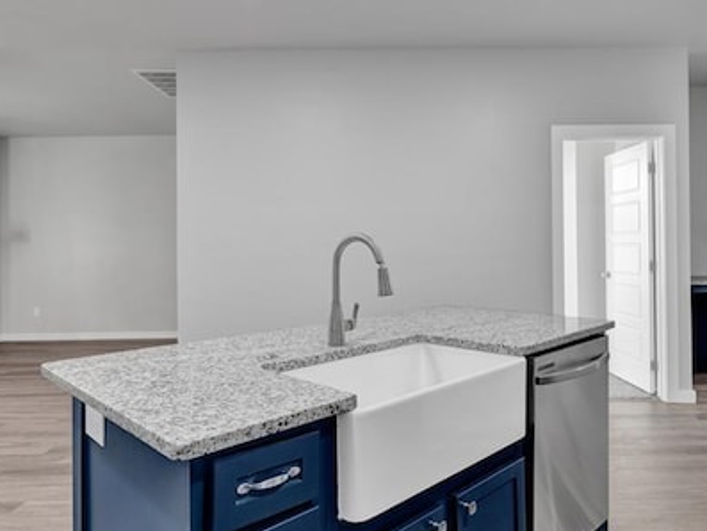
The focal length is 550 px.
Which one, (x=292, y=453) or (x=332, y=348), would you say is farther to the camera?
(x=332, y=348)

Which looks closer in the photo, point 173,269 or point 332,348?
point 332,348

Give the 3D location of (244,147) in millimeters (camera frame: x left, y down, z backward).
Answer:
(803, -893, -4135)

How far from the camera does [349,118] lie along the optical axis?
13.4 feet

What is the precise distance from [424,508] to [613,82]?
357cm

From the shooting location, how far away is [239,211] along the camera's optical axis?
4149 mm

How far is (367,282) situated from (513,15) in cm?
209

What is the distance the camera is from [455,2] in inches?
125

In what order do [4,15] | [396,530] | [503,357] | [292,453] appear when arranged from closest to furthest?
[292,453] < [396,530] < [503,357] < [4,15]

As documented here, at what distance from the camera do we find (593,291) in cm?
515

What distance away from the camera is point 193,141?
163 inches

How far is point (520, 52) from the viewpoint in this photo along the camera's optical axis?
3951mm

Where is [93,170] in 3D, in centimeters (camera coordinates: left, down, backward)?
(340, -127, -742)

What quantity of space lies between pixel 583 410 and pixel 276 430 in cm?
136

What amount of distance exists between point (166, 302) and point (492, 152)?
508 cm

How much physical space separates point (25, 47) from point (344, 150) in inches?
96.2

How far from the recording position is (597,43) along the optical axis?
150 inches

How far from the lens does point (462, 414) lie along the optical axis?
5.09ft

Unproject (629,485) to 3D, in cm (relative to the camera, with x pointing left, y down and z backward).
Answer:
(-139, 110, -273)

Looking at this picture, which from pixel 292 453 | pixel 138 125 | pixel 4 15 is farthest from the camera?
pixel 138 125

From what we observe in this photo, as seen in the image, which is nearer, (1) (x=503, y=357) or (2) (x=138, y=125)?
(1) (x=503, y=357)

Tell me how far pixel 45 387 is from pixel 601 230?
17.1 ft

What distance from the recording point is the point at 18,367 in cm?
590
